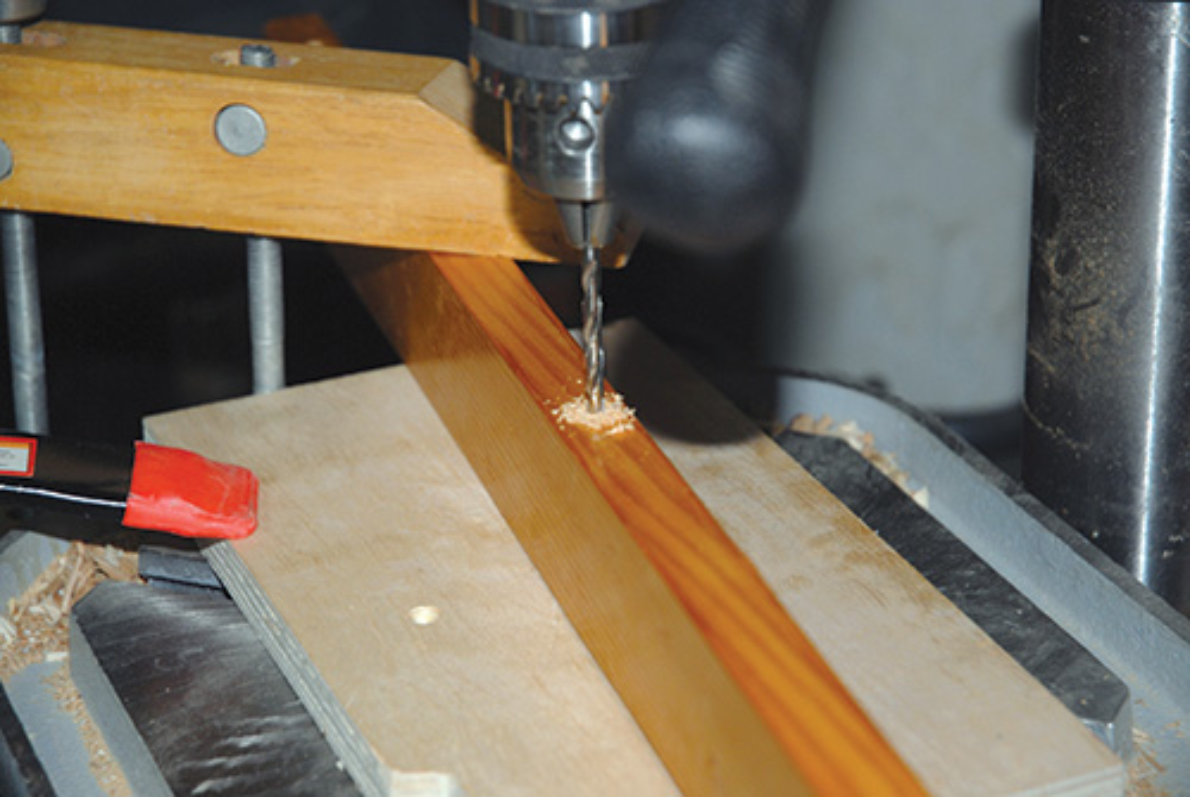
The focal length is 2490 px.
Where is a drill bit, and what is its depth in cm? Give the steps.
Position in the image: (593, 327)
Endpoints: (589, 236), (596, 412)
Span in pixels = √((596 - 589)² + (412 - 236)²) = 176 px
True span ≈ 5.2 cm
Depth = focal length × true span / span in pixels = 2490 × 5.2 / 176 = 73.6 cm
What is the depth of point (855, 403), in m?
0.92
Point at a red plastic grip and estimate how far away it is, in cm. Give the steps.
Position in the image: (191, 496)
Endpoints: (132, 481), (255, 510)
Span in pixels = √((255 - 132)² + (510 - 481)²) = 126 px
True span ≈ 4.0 cm
Depth = focal length × true span / span in pixels = 2490 × 4.0 / 126 = 79.0 cm
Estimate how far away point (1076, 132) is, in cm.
76.7
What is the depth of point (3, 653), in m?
0.80
